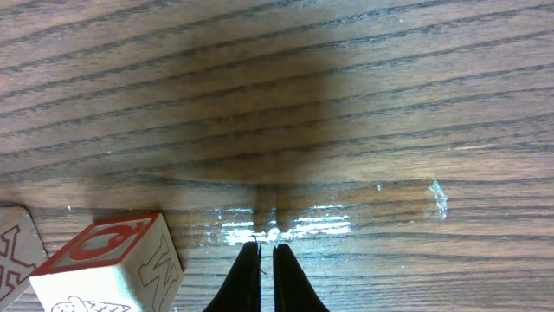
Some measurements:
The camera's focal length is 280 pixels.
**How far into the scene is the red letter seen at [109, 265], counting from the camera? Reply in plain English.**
I'd say 0.080 m.

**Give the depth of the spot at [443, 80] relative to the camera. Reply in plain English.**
Maybe 0.087 m.

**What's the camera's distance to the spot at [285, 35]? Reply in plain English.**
Roughly 0.085 m.

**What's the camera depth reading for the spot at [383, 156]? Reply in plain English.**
0.096 m, roughly.

